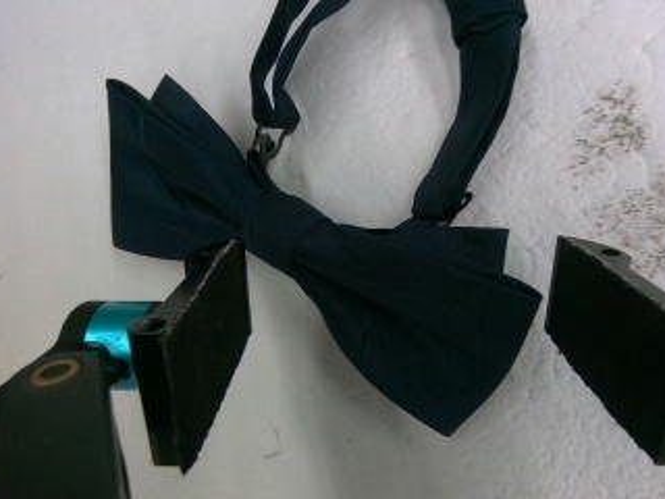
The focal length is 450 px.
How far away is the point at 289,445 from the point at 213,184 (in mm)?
74

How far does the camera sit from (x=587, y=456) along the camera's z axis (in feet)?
0.35

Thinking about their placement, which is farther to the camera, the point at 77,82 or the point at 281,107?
the point at 77,82

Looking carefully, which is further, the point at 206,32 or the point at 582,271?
the point at 206,32

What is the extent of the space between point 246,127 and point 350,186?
1.55 inches

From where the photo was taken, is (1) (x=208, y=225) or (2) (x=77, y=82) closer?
(1) (x=208, y=225)

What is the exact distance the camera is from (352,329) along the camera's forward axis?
9.1 centimetres

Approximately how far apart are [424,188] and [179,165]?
62 millimetres

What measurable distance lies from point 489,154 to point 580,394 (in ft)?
0.22

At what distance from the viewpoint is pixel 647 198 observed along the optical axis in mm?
114

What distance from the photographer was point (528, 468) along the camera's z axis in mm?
111

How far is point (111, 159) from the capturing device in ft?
0.40

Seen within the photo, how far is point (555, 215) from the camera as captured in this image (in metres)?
0.12

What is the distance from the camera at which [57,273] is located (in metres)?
0.15

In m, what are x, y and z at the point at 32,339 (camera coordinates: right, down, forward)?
(-0.098, 0.030, 0.151)

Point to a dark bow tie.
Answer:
(379, 281)

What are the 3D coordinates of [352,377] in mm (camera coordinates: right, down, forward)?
(6, 35, 124)

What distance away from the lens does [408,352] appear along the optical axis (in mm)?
88
